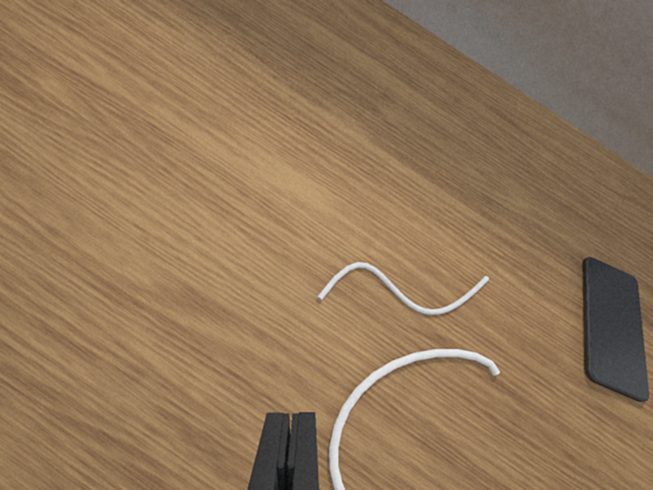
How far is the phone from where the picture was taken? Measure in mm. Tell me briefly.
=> About 391 millimetres from the camera.
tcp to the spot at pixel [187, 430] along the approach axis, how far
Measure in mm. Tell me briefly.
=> Looks like 120 millimetres.
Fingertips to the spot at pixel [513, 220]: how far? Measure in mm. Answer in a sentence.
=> It's 403 millimetres.
